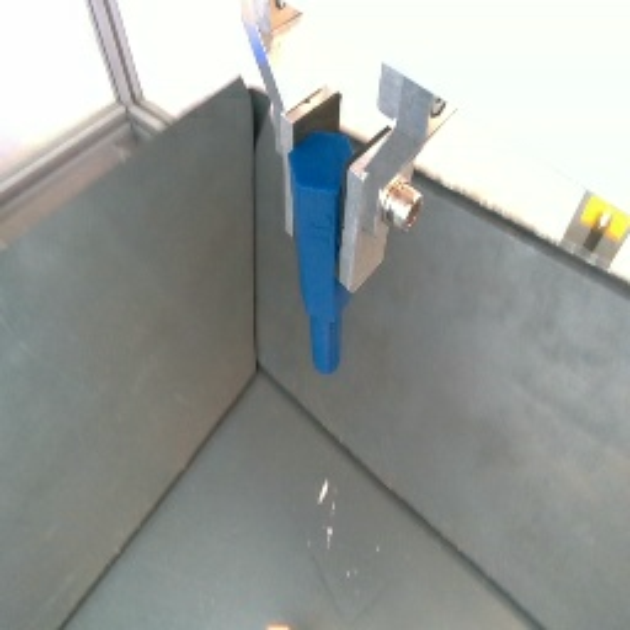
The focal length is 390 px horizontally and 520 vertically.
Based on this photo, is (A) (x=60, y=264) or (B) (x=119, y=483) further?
(B) (x=119, y=483)

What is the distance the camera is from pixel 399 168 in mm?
109

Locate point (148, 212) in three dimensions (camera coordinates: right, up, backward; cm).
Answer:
(-14.8, 7.3, -35.7)

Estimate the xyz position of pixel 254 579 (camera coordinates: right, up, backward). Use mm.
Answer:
(-46, -170, -331)

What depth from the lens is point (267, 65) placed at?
0.119 m

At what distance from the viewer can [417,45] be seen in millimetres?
74

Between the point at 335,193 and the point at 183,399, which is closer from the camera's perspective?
the point at 335,193

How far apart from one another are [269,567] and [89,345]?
0.212m

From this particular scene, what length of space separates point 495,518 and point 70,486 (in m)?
0.354

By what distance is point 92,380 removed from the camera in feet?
1.077

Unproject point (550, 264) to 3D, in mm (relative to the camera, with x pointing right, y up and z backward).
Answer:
(188, 31, -296)

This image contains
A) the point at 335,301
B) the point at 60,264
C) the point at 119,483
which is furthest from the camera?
the point at 119,483

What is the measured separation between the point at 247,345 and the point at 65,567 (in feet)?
0.707

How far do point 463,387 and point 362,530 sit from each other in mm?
132

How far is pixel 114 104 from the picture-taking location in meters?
0.745

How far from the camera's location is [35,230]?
0.305 m

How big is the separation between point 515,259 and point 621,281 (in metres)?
0.069

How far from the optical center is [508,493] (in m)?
0.313

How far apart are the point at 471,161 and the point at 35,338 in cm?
42.1

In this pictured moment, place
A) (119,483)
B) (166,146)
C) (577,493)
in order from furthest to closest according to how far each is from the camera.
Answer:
(166,146) → (119,483) → (577,493)

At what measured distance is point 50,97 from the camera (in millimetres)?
668

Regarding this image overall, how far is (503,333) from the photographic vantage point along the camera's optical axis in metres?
0.314

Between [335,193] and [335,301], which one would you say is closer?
[335,193]
